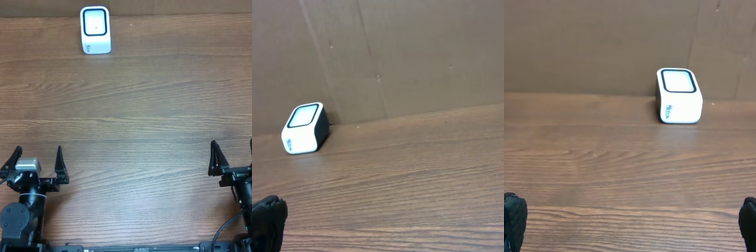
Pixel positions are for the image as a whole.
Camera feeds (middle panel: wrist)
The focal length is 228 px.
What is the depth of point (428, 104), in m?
0.626
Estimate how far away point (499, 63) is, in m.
0.551
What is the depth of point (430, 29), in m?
0.541
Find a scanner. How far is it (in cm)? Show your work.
Position in the image: (305, 129)
Edge pixels: (281, 133), (330, 124)
Size in the image = sqrt((330 - 281)^2 + (133 - 124)^2) = 50 px
Physical size: about 12.4 cm
Depth = focal length * physical size / size in the image = 228 * 12.4 / 50 = 56.5 cm
